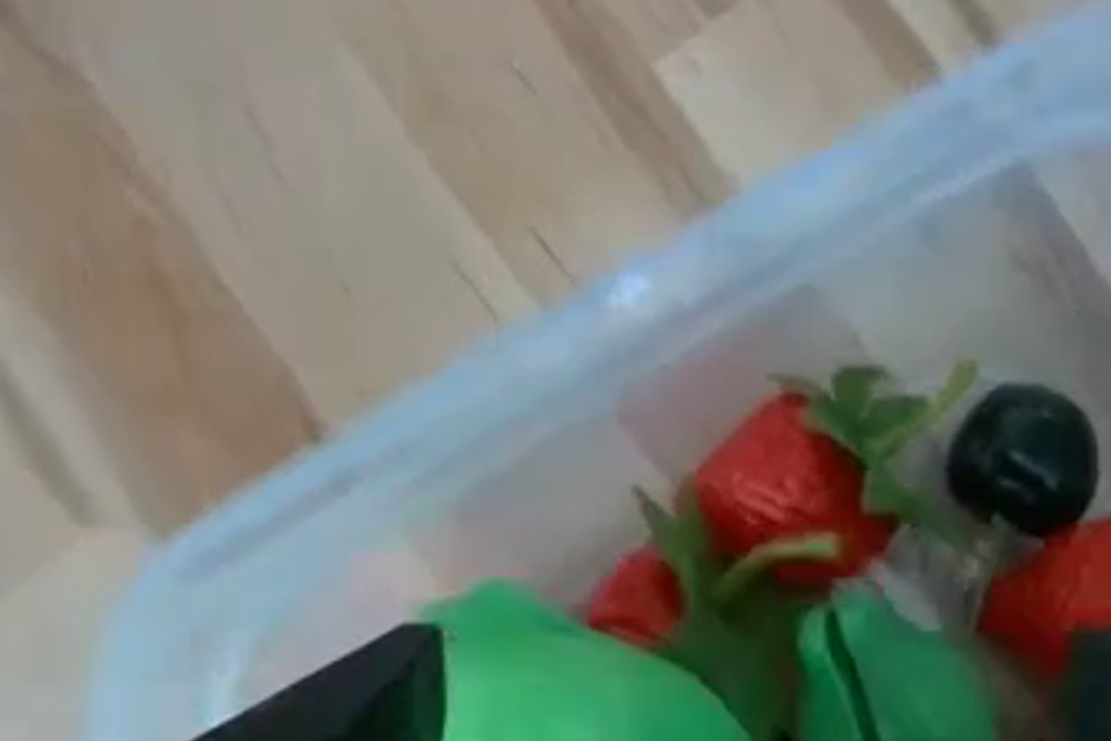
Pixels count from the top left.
The scene depth at the dark berry at <1022, 465> is 171 millimetres.
Edge to edge, the dark berry at <1022, 465> spans 22 millimetres.
